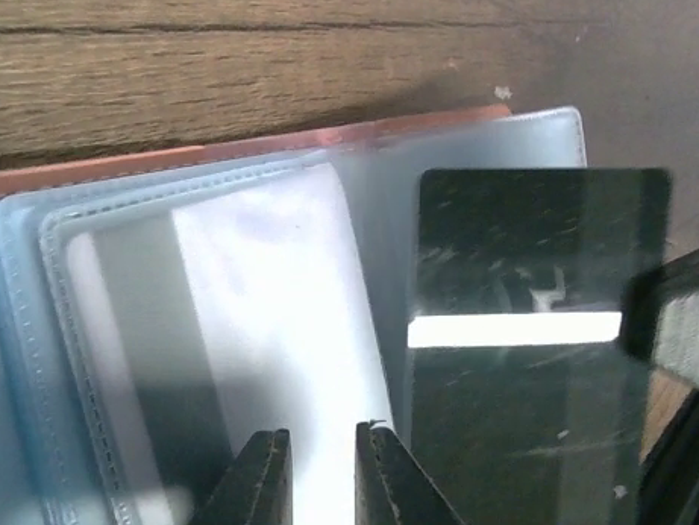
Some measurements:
approach-axis distance from fingertips to the grey credit card: 22 millimeters
L/R of the grey credit card w.r.t. gripper: Right
